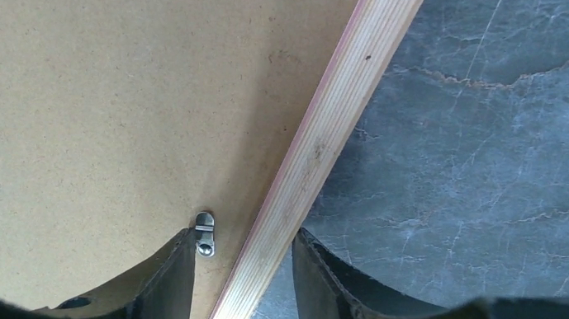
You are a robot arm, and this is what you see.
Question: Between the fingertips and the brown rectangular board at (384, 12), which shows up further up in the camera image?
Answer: The brown rectangular board at (384, 12).

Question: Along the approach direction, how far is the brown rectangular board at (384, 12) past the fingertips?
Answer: 2.8 cm.

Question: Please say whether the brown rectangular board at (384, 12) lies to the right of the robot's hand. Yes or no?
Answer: Yes.

